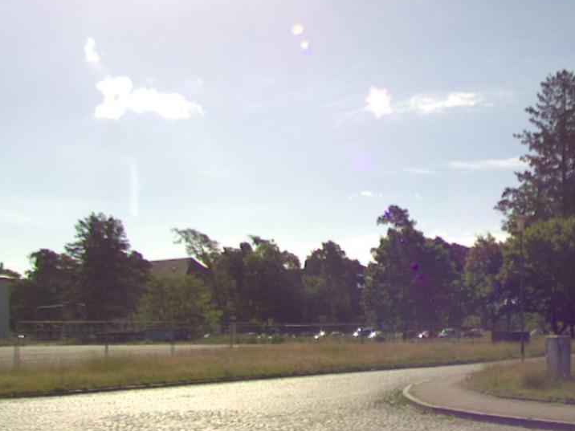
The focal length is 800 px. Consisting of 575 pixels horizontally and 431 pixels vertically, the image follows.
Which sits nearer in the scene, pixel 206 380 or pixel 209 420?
pixel 209 420

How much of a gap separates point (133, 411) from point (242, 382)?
11.5 meters

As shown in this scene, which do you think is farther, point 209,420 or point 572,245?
point 572,245

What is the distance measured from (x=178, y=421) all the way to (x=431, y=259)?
64360 millimetres

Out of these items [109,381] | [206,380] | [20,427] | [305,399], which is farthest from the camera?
[206,380]

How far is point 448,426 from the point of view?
43.1 feet

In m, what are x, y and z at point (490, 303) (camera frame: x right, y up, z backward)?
(18.57, -7.75, -71.39)

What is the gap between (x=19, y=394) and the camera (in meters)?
23.2

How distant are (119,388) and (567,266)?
48993 millimetres

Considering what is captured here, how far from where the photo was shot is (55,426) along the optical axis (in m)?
14.6

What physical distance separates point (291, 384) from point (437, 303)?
49.2 m

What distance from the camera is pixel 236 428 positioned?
1315 centimetres

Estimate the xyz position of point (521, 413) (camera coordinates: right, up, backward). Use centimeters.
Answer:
(405, -333, -1324)

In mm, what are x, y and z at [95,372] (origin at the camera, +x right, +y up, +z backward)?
(-6506, -5359, -28962)

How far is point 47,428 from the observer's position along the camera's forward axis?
561 inches

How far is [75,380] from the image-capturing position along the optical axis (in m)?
26.4

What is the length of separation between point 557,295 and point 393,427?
55936 mm

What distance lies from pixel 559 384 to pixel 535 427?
346 cm

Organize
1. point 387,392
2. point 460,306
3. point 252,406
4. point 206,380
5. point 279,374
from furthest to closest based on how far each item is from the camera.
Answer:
point 460,306 → point 279,374 → point 206,380 → point 387,392 → point 252,406

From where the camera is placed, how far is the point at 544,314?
6522 cm

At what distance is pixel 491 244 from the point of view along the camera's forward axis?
73778mm

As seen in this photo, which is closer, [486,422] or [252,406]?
[486,422]

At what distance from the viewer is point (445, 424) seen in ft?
44.6
